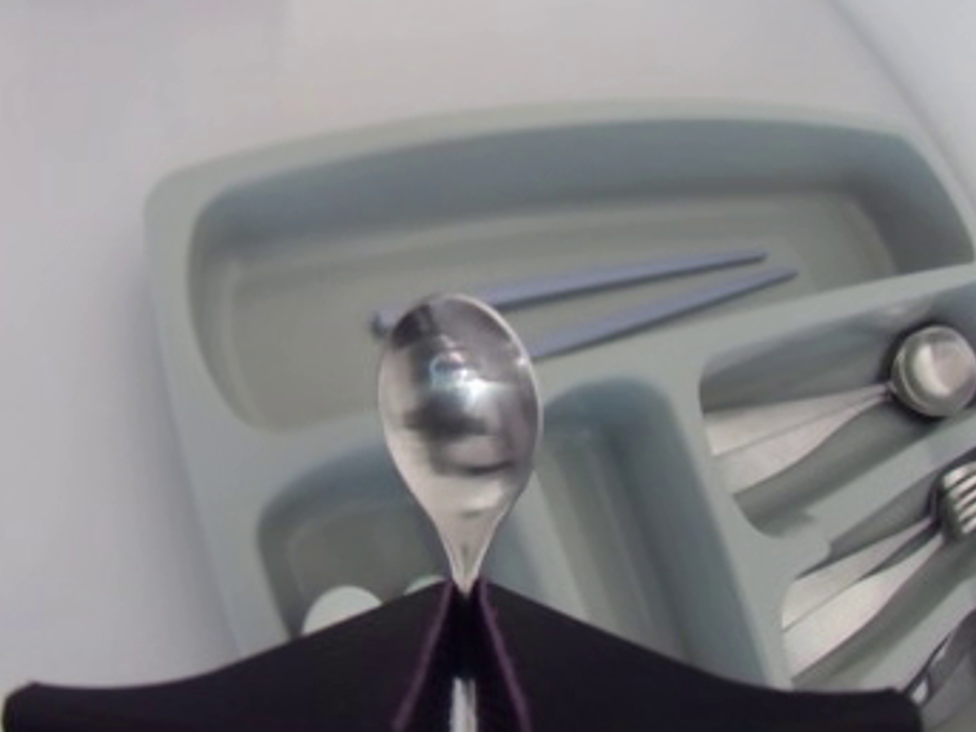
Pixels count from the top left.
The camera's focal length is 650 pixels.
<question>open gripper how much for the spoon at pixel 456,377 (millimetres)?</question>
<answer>roughly 23 millimetres</answer>
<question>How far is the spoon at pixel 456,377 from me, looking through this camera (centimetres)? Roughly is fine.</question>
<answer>That's 10 centimetres.</answer>
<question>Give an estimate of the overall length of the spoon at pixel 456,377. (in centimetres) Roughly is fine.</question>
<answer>My estimate is 4 centimetres.</answer>
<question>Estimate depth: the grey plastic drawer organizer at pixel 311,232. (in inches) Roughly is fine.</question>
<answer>The depth is 7 inches.</answer>
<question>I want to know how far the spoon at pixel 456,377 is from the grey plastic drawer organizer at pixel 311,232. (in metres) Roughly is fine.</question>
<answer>0.12 metres or so.</answer>
